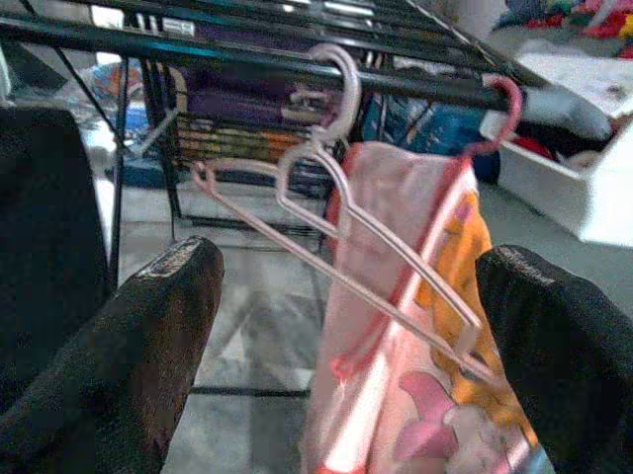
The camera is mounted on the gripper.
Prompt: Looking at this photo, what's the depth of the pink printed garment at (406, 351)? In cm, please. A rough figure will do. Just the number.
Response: 38

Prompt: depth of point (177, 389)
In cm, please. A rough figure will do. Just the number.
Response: 7

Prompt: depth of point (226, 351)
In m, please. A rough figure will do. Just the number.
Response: 1.05

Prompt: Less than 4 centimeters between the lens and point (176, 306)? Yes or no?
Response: no

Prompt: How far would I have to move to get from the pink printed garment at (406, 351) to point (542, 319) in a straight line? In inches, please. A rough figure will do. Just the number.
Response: 13

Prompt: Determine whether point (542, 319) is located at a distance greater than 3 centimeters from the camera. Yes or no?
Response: yes

